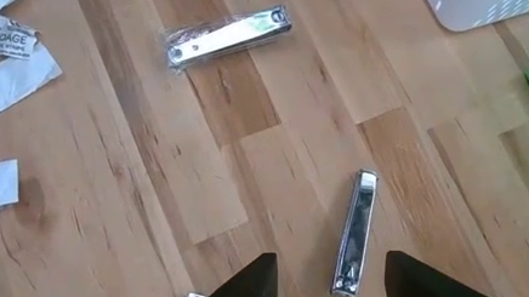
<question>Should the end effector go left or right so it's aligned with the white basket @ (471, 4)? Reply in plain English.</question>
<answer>The white basket @ (471, 4) lies to the gripper's right.</answer>
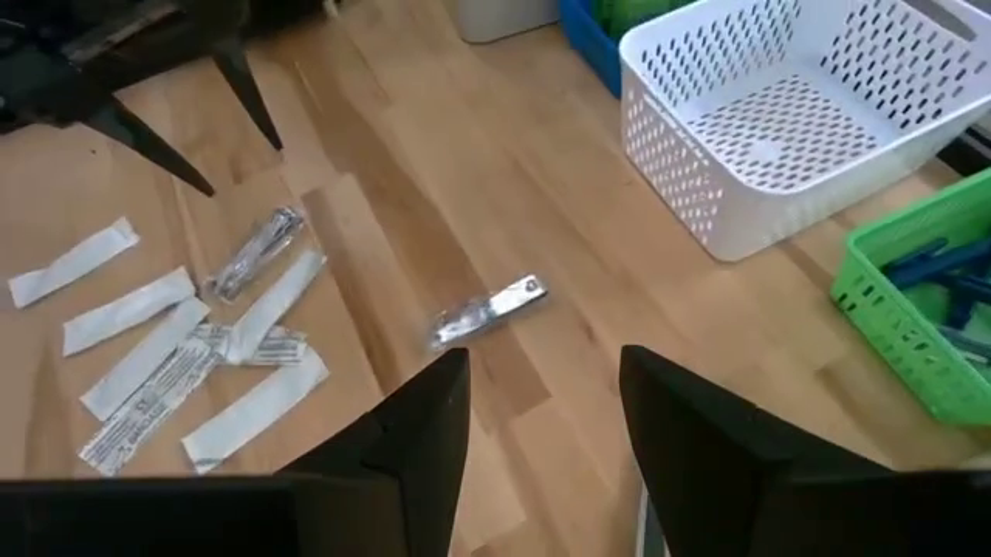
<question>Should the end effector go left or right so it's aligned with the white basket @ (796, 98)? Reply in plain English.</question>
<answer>The white basket @ (796, 98) lies to the gripper's right.</answer>
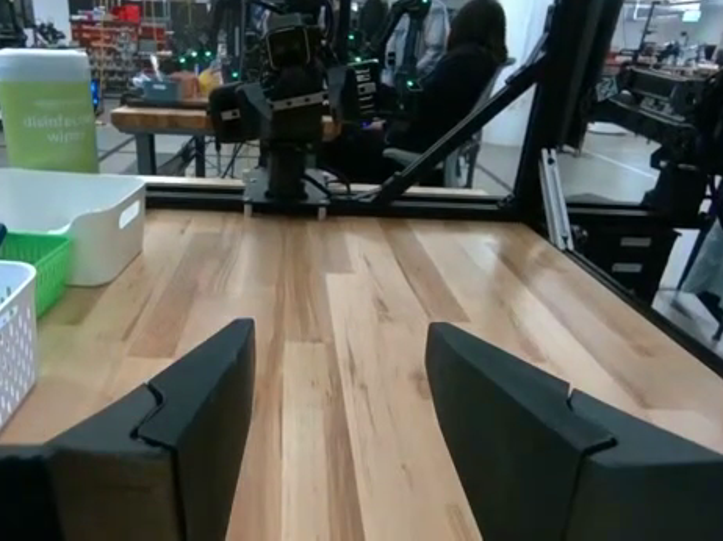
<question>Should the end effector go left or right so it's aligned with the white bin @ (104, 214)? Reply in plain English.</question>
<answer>The white bin @ (104, 214) lies to the gripper's left.</answer>
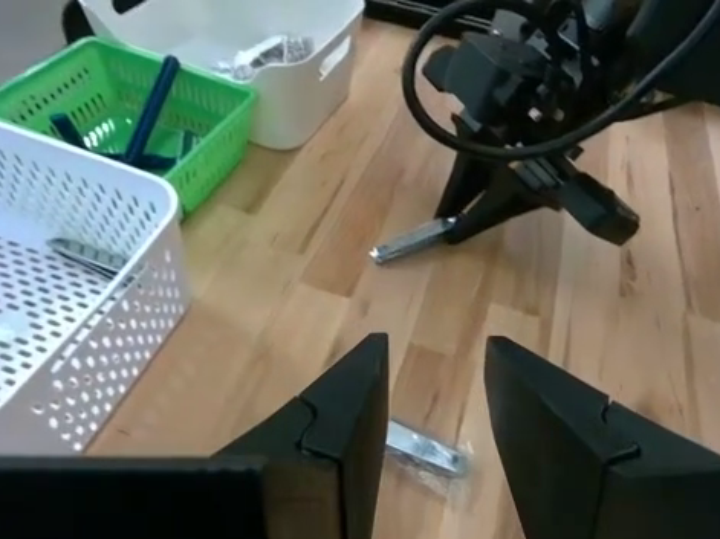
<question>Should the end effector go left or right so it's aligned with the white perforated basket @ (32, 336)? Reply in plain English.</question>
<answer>The white perforated basket @ (32, 336) lies to the gripper's left.</answer>
